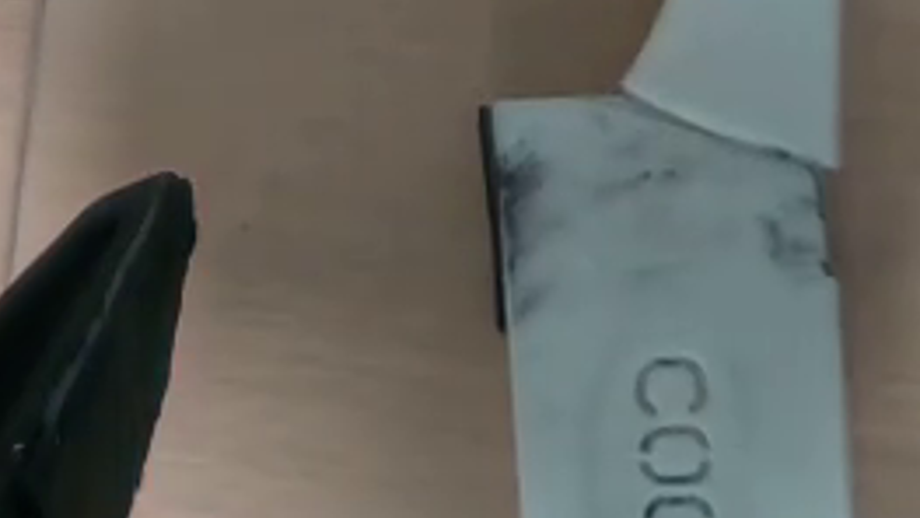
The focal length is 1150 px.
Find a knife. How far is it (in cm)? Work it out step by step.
Position in the image: (659, 180)
Endpoints: (494, 220), (822, 222)
Span in the image = √((822 − 494)² + (222 − 220)²) = 328 px
True span ≈ 4.6 cm
Depth = focal length × true span ÷ span in the image = 1150 × 4.6 ÷ 328 = 16.1 cm
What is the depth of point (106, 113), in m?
0.18
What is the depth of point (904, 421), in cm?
17.3
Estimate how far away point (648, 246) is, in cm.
16.0
